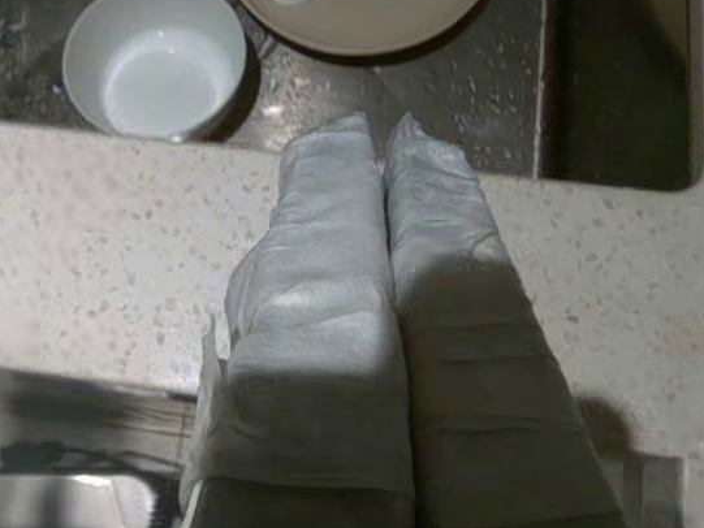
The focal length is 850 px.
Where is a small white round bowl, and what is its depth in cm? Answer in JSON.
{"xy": [154, 44], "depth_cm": 60.5}
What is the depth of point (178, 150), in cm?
36.0
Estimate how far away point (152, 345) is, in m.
0.335
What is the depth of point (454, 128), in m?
0.607
